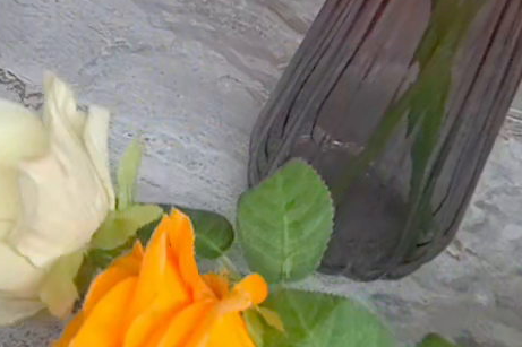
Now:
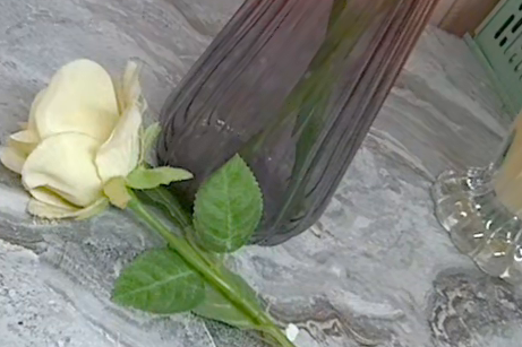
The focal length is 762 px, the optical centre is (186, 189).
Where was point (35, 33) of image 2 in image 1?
[110, 68]
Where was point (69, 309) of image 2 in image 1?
out of view
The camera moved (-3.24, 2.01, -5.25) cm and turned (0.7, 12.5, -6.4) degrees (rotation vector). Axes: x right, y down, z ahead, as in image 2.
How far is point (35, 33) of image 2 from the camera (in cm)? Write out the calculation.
In image 1: (110, 68)
Lens distortion: small, but non-square pixels can throw off triangulation
Depth by eye ≈ 43.9 cm
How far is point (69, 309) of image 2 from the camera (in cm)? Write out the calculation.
In image 1: out of view, so can't triangulate
Depth by eye ≈ 32.8 cm
